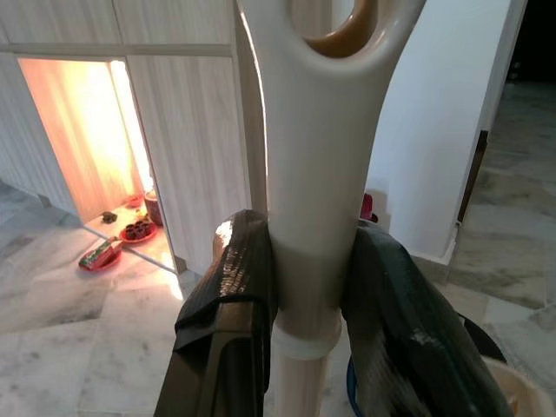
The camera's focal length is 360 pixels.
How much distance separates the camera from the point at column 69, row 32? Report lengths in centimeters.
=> about 105.4 cm
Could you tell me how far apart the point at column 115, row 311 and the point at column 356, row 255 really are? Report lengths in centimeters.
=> about 133.3 cm
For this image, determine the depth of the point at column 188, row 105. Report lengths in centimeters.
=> about 92.3 cm
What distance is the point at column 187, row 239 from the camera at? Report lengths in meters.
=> about 1.226 m
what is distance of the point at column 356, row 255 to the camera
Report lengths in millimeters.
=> about 84 mm
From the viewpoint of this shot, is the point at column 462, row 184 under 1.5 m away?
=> yep
